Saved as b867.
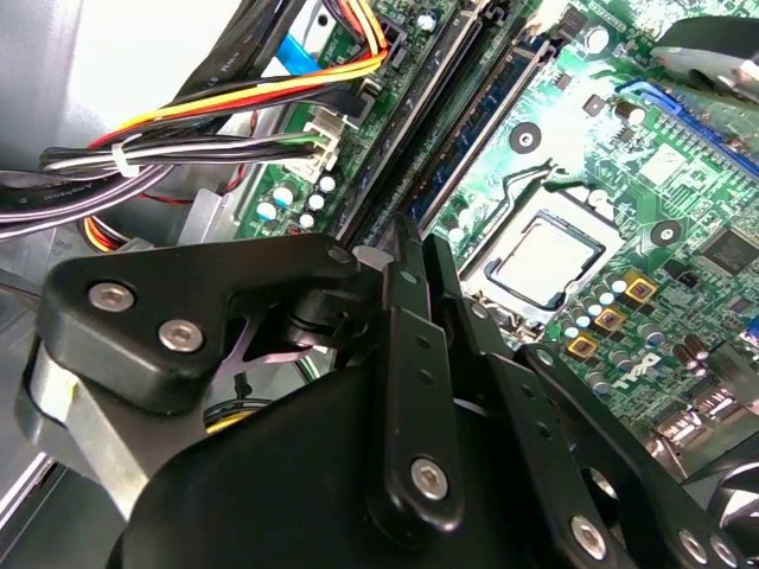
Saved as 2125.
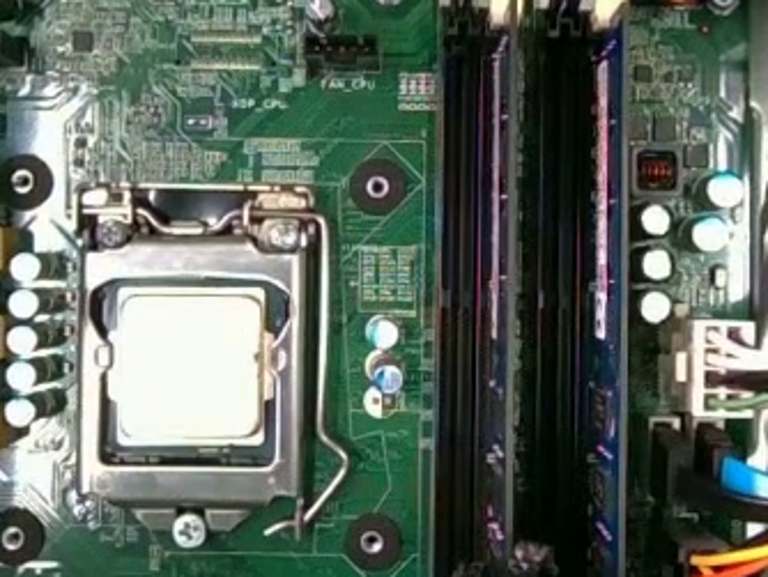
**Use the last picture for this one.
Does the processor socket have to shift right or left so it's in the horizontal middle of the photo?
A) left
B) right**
B

